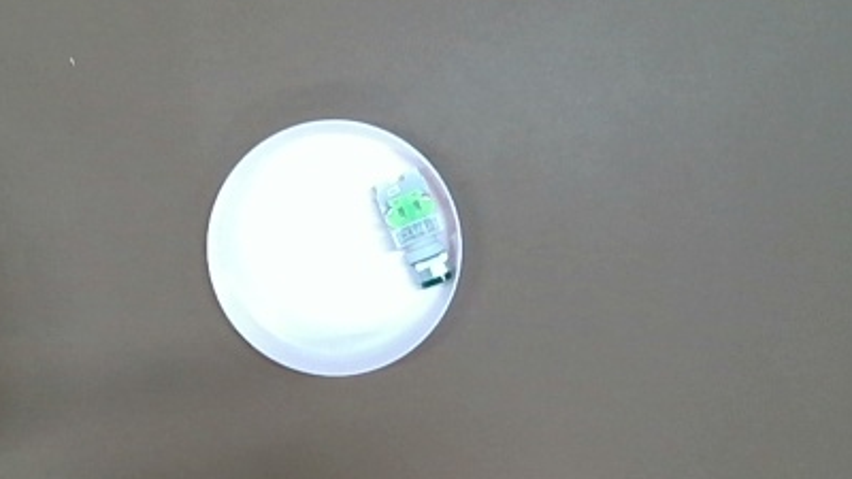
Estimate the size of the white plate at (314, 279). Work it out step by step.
Actual size ~ 18.5 cm
Opposite edges: (244, 157), (425, 338)
Size in the image = sqrt((425 - 244)**2 + (338 - 157)**2) = 256 px
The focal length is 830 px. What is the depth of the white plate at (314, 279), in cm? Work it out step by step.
Depth = focal length * actual size / size in the image = 830 * 18.5 / 256 = 60.0 cm
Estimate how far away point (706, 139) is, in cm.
58.9
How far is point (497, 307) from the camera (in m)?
0.614
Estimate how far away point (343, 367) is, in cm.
61.5
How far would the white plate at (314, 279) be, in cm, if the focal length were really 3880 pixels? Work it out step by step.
Depth = focal length * actual size / size in the image = 3880 * 18.5 / 256 = 280.4 cm
